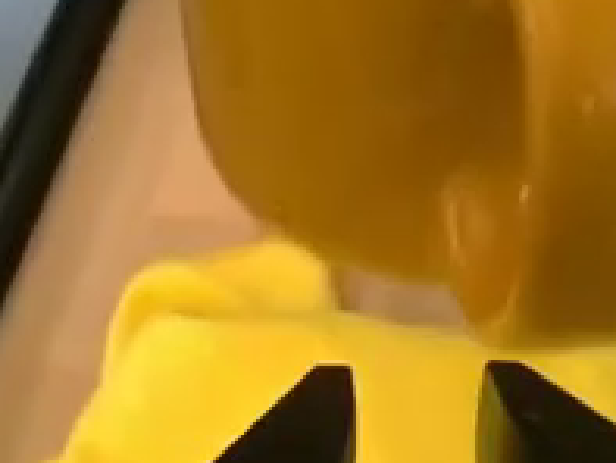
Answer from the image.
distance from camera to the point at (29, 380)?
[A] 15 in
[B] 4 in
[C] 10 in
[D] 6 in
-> [A] 15 in
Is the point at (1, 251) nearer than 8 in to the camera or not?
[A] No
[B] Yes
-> [A] No
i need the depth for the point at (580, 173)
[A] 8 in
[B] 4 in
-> [B] 4 in
